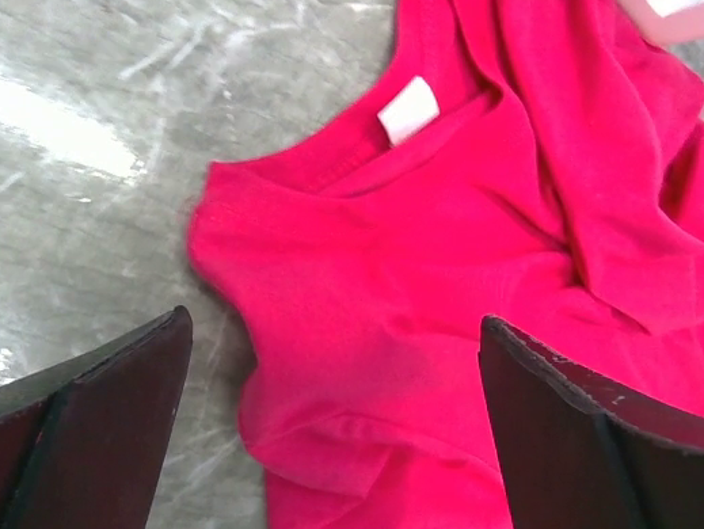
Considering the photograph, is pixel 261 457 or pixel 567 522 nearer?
pixel 567 522

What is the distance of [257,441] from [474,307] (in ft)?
0.394

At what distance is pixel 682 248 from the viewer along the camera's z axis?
0.940 feet

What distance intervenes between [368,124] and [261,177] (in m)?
0.057

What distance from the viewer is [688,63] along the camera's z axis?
1.186 ft

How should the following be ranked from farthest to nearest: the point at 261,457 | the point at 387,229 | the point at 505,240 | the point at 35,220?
the point at 505,240 > the point at 387,229 > the point at 261,457 > the point at 35,220

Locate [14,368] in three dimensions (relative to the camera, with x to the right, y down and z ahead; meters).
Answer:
(-0.118, 0.036, 0.184)

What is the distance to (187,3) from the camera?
205 mm

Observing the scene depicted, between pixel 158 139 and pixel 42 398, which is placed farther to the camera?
pixel 158 139

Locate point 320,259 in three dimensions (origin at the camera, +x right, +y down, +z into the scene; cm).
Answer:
(-1.3, -0.2, 22.1)

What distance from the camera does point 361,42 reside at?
0.791 feet

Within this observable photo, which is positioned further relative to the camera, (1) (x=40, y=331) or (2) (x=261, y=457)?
(2) (x=261, y=457)

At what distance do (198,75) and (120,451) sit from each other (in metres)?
0.152

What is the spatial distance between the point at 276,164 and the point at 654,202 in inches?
7.60

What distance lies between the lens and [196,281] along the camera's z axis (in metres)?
0.212

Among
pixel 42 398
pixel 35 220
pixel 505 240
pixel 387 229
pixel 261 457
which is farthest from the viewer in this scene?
pixel 505 240

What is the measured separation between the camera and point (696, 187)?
0.309 meters

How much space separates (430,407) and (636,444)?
16.7 centimetres

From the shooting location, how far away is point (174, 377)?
13.7 cm

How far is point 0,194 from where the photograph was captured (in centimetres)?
17.9

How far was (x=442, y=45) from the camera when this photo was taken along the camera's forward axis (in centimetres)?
25.3

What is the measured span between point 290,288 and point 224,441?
72mm

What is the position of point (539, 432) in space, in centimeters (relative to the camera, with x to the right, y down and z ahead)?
(3.6, 3.2, 10.0)
